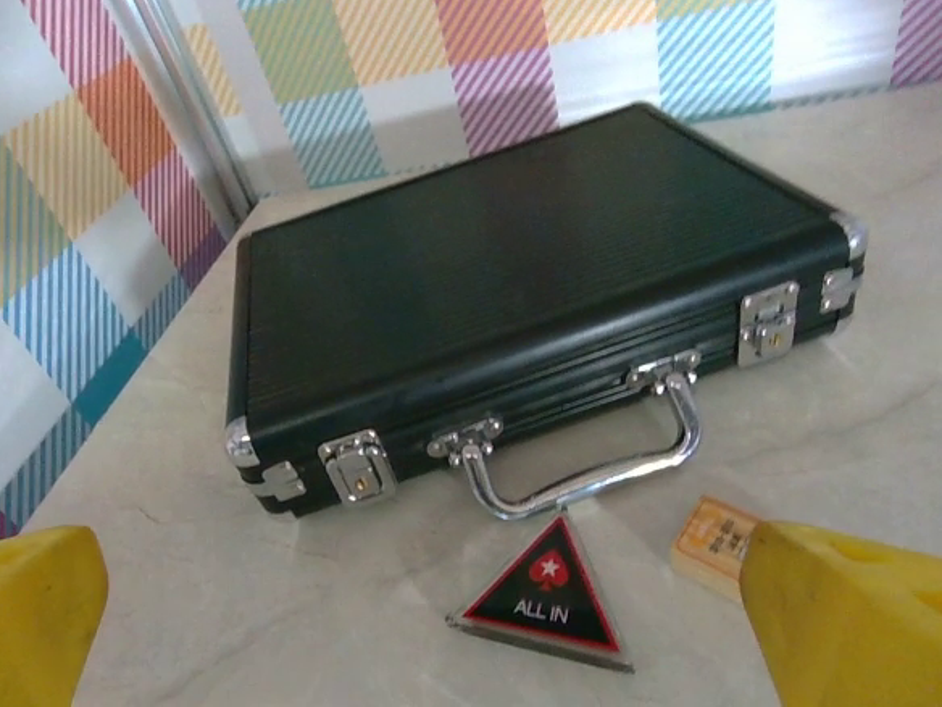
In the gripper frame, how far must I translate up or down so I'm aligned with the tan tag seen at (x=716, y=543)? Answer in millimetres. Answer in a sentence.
For the arm to point straight at the tan tag seen at (x=716, y=543), its up/down shift in the end effector's frame is 102 mm down.

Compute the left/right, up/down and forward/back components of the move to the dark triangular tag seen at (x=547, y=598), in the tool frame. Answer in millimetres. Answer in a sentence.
Shift 49 mm to the right, 126 mm down and 101 mm forward.

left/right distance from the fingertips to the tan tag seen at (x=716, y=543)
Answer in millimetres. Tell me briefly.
110 mm to the right, more or less.

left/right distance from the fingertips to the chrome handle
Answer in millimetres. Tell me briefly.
78 mm to the right, more or less.

